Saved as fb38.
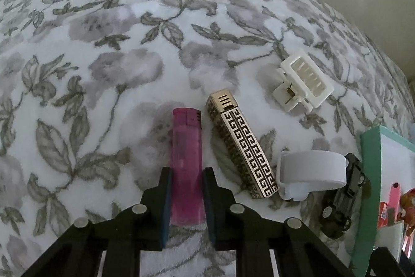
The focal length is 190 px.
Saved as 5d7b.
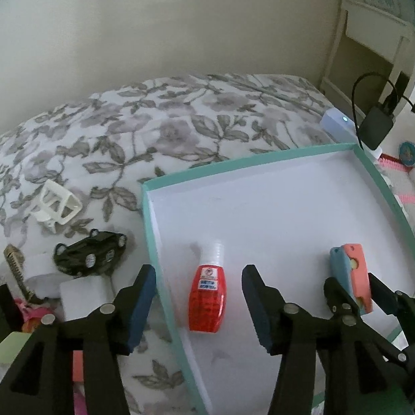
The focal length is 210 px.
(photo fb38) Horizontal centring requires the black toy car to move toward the left.
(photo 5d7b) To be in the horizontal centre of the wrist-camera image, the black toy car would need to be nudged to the right.
